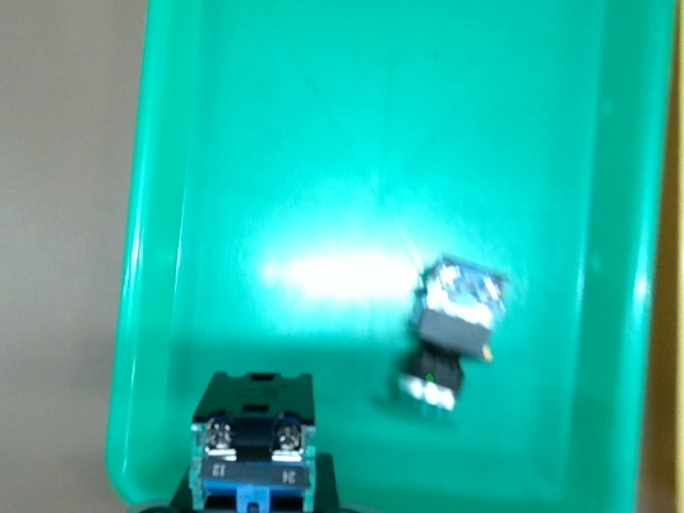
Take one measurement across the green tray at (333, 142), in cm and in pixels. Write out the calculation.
Real size: about 25.0 cm
Opposite edges: (127, 239), (652, 282)
Apparent size = sqrt((652 - 127)^2 + (282 - 239)^2) = 527 px
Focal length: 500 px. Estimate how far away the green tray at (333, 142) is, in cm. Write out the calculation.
Distance = focal length * real size / apparent size = 500 * 25.0 / 527 = 23.7 cm
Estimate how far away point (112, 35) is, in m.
0.274
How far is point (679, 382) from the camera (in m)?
0.221
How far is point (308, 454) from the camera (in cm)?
12.2
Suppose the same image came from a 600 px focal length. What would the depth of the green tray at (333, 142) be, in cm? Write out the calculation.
Distance = focal length * real size / apparent size = 600 * 25.0 / 527 = 28.5 cm
